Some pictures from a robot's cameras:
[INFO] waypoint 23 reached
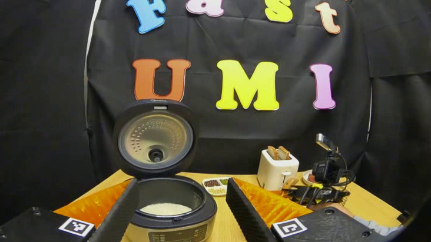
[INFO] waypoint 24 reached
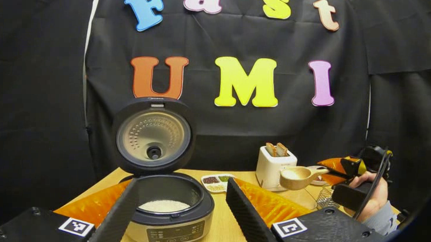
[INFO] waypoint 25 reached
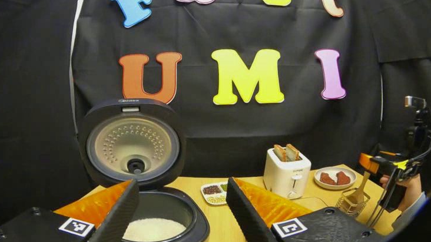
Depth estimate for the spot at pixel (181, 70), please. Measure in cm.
roughly 80.5 centimetres
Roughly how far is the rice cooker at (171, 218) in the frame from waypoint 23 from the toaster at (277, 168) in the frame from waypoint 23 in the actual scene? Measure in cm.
roughly 42.0 centimetres
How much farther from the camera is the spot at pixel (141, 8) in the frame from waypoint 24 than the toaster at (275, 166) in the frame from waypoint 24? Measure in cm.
roughly 18.2 centimetres
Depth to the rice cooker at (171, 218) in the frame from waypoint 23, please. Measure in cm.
roughly 31.9 centimetres
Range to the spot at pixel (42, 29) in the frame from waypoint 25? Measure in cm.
roughly 45.9 centimetres
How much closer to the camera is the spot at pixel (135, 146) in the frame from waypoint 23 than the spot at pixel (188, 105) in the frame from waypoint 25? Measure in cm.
36.9 centimetres
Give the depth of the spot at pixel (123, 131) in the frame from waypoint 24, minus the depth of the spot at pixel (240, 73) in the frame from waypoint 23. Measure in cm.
-48.7 centimetres
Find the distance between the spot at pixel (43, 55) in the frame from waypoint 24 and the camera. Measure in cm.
roughly 53.7 centimetres
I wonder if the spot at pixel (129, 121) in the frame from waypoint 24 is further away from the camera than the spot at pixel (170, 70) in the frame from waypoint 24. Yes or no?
no
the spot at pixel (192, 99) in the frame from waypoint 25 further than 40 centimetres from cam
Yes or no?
yes
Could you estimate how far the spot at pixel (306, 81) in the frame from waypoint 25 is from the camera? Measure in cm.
roughly 81.1 centimetres
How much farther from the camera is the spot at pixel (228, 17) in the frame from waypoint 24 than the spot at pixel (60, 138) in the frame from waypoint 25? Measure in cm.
18.1 centimetres
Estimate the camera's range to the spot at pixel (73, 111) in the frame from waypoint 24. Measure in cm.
roughly 77.5 centimetres
